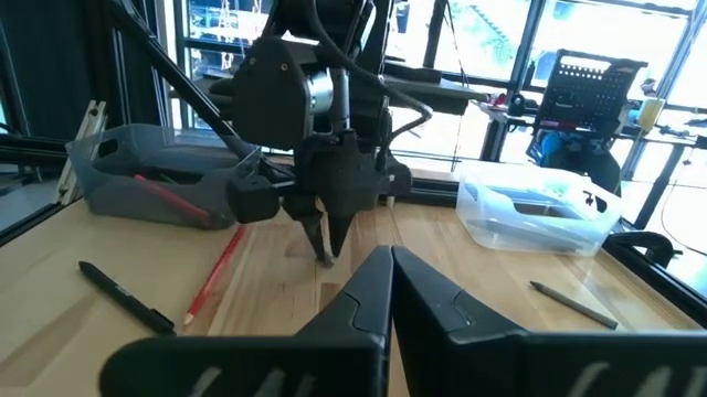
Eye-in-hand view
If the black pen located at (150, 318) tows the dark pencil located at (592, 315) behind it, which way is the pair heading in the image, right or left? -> left
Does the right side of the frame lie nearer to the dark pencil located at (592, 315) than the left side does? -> yes
